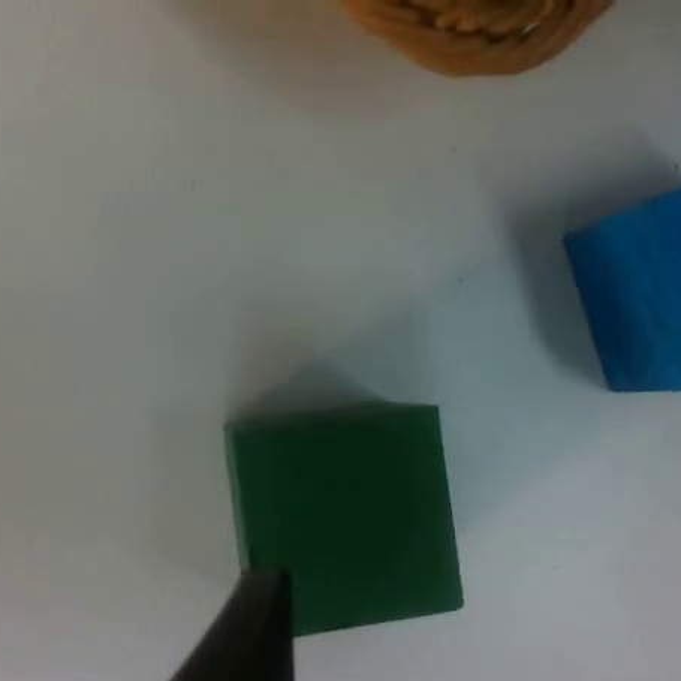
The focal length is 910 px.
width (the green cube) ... 50 mm.
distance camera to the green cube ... 215 mm.
